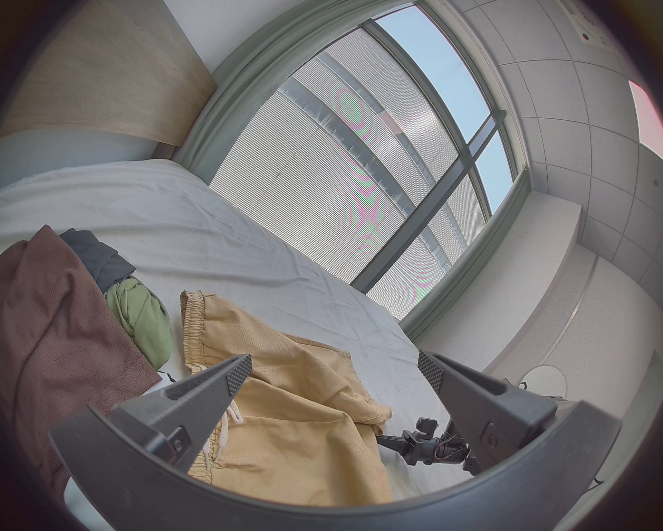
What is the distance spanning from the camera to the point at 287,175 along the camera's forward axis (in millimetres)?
1016

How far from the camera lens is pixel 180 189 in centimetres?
52.9

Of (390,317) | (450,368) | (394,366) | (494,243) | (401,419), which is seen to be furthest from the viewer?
(494,243)

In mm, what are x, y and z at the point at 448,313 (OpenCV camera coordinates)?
(1286, 520, 1713)

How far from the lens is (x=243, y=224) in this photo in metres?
0.772

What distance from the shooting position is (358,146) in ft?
3.469

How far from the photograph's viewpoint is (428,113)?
1.061 metres

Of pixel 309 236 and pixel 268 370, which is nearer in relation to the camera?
pixel 268 370

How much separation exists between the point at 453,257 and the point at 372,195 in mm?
1213

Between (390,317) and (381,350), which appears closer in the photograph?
(381,350)

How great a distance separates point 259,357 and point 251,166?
1.067 meters

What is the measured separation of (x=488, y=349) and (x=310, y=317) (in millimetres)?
1747

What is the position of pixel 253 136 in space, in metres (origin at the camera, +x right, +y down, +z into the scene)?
(-0.453, -0.757, 0.850)

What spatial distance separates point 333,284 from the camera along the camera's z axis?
1.032m

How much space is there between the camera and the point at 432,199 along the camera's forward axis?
134.4 cm

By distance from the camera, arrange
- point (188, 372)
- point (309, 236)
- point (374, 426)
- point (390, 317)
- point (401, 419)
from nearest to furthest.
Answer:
point (188, 372) → point (374, 426) → point (401, 419) → point (309, 236) → point (390, 317)

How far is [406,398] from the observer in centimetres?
50.3

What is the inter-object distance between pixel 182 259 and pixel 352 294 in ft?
3.216

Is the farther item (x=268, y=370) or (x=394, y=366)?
(x=394, y=366)

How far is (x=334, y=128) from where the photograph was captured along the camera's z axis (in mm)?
962

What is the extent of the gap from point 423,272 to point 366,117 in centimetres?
142.5

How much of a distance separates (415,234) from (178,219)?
148.9 cm

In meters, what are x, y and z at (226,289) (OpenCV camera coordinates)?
(-0.240, 0.054, 0.369)
